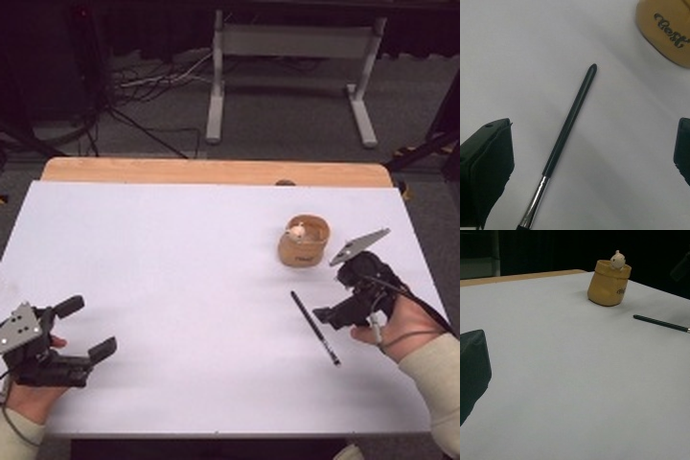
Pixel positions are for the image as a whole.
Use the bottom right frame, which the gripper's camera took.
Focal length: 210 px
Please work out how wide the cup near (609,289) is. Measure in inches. approx. 2.8 in
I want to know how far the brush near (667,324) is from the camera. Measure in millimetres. approx. 396 mm
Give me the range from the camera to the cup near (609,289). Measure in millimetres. approx. 413 mm
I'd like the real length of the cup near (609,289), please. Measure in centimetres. approx. 10.2 cm
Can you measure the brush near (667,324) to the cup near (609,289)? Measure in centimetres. approx. 13.2 cm
